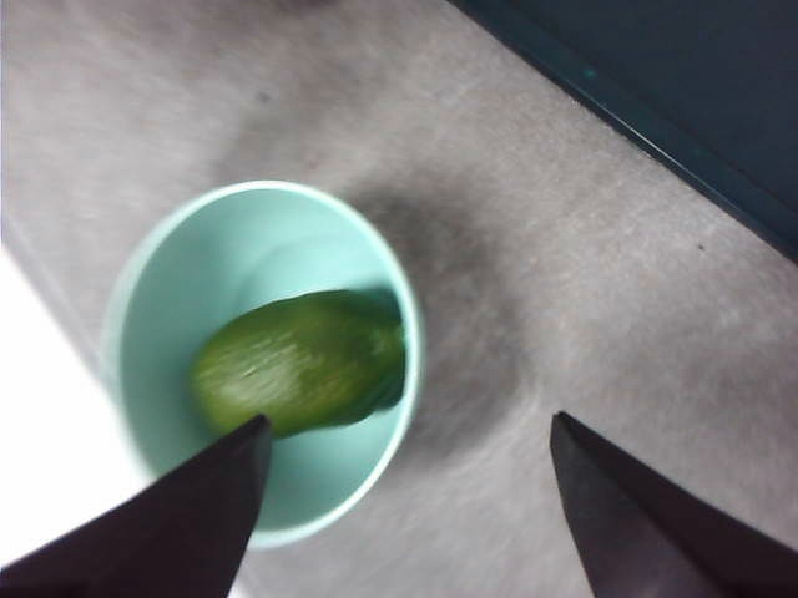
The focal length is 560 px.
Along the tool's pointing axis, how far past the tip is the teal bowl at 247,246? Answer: 114 mm
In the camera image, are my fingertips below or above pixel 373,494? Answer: Above
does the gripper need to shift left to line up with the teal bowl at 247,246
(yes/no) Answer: Yes
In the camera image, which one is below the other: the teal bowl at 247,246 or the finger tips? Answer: The finger tips
